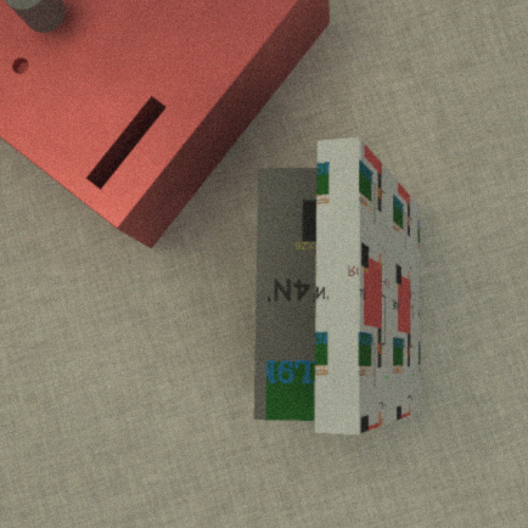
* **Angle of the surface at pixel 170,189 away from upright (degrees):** 0
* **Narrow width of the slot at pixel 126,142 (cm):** 1.0
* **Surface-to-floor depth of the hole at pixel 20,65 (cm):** 0.6
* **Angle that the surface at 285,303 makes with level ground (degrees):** 0
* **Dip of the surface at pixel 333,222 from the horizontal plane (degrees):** 16
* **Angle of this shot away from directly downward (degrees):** 9
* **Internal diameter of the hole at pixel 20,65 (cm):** 0.9
